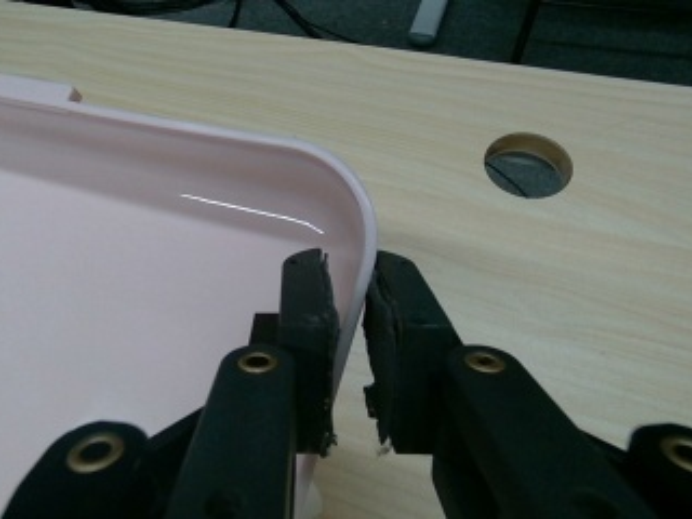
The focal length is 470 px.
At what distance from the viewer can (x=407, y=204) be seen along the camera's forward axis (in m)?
0.282

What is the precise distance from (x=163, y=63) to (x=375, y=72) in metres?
0.165

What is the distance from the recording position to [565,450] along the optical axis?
54 millimetres

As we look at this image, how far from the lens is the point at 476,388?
65 millimetres

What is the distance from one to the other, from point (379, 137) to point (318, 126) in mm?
41

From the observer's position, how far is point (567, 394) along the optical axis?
228 mm

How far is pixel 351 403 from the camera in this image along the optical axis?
8.99 inches

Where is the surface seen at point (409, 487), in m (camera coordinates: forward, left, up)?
(0.211, -0.028, -0.101)

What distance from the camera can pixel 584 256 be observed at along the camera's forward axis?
262mm

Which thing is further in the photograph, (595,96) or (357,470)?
(595,96)

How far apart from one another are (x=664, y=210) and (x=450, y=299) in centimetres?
13.1

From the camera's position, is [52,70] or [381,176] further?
[52,70]

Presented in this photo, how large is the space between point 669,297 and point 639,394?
5.6 cm

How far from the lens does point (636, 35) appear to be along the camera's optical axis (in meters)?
1.272

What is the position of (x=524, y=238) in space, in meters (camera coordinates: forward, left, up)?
(0.268, -0.097, 0.011)

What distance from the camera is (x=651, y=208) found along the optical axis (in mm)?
274

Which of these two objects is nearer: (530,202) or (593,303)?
(593,303)

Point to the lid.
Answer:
(63, 301)
